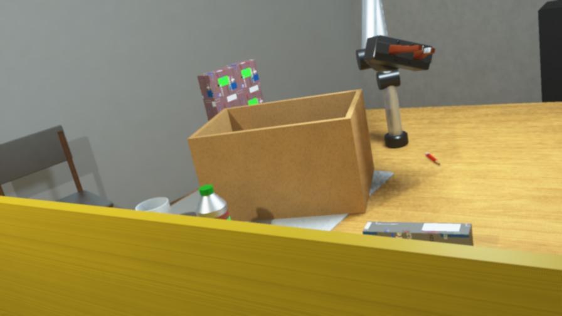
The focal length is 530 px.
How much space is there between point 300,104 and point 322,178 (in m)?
0.284

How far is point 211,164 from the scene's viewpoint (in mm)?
1228

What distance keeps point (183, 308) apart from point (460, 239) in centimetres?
51.5

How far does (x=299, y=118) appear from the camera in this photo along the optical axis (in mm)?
1400

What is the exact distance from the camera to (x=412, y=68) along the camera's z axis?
3.873 ft

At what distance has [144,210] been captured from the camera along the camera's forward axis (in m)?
1.283

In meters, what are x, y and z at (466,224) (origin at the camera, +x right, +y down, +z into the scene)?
(0.333, 0.120, 0.951)

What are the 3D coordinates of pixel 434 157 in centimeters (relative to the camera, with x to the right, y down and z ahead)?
(40.1, -0.1, 138.6)

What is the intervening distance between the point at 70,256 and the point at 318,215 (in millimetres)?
594

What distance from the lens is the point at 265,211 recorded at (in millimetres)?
1239

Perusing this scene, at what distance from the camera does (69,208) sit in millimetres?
724

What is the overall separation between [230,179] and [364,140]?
339 millimetres

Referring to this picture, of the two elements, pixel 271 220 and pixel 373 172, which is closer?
pixel 271 220

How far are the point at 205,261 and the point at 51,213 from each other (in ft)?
0.916

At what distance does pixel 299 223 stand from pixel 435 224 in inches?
12.92

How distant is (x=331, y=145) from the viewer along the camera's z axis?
1141mm

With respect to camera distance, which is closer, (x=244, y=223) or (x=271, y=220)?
(x=244, y=223)

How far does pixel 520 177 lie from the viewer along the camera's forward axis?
3.931 ft

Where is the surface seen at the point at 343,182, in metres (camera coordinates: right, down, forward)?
(0.137, 0.055, 1.166)

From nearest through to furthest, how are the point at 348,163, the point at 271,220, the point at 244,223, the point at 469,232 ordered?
the point at 244,223 < the point at 469,232 < the point at 348,163 < the point at 271,220

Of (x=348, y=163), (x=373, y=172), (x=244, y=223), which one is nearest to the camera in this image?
(x=244, y=223)

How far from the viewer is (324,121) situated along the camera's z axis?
3.703ft

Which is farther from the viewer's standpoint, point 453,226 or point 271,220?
point 271,220
